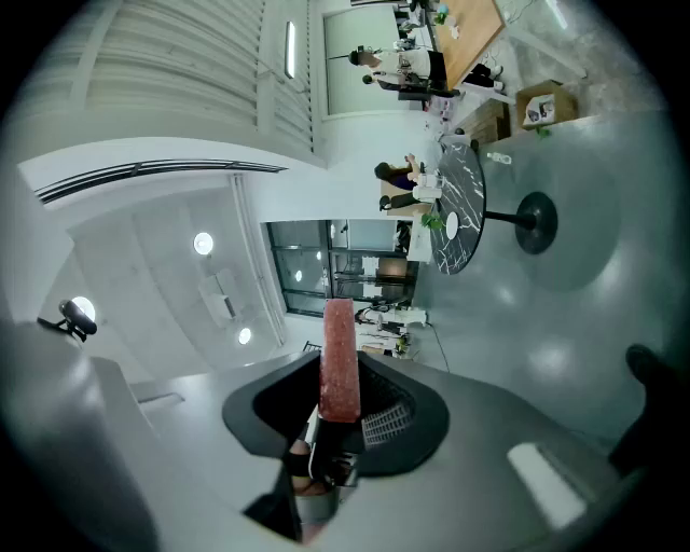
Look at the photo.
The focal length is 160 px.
Checking the round table located at (466,195) against the spot at pixel (436,161), the farther from the camera turns out to be the spot at pixel (436,161).
From where the picture was taken, the spot at pixel (232,234) is about 4.3 m away.
When the spot at pixel (208,151) and the spot at pixel (273,154) are compared by camera distance, the farther is the spot at pixel (273,154).
The camera's distance to the spot at pixel (372,149) comes out to 3.0 m.
The round table located at (466,195) and the spot at pixel (436,161) are 1.4 m apart.
The spot at pixel (223,316) is at a depth of 3.9 m.
The real-world distance between the spot at pixel (223,316) and the spot at pixel (372,149) is approximately 5.6 m.
Along the camera's viewing axis, the spot at pixel (312,337) is 6.4 m out.
